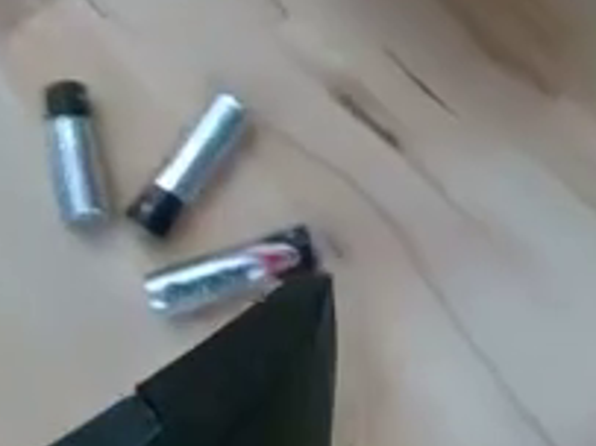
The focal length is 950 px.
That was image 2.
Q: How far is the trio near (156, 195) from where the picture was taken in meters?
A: 0.291 m
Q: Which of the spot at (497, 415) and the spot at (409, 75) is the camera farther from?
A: the spot at (409, 75)
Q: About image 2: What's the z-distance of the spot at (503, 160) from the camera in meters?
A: 0.286 m
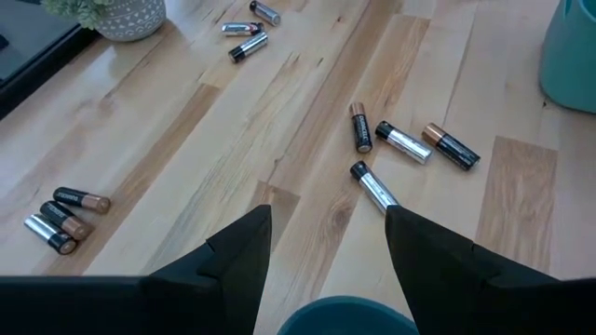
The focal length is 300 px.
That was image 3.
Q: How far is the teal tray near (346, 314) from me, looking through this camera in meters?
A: 0.138 m
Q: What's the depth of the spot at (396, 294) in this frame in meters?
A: 0.207 m
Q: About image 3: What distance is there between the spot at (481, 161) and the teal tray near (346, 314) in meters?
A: 0.189 m
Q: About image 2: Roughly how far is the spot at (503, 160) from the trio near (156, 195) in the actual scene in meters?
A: 0.105 m
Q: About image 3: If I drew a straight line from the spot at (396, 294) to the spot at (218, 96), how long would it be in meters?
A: 0.256 m
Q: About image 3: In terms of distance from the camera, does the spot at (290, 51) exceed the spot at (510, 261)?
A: yes
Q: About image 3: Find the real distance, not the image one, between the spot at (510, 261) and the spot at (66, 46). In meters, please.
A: 0.505 m
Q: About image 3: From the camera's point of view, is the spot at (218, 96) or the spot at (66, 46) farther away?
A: the spot at (66, 46)
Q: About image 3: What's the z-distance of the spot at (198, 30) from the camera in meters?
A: 0.390 m
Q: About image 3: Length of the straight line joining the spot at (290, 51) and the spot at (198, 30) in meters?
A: 0.135 m
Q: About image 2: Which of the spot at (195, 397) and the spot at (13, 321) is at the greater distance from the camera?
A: the spot at (13, 321)
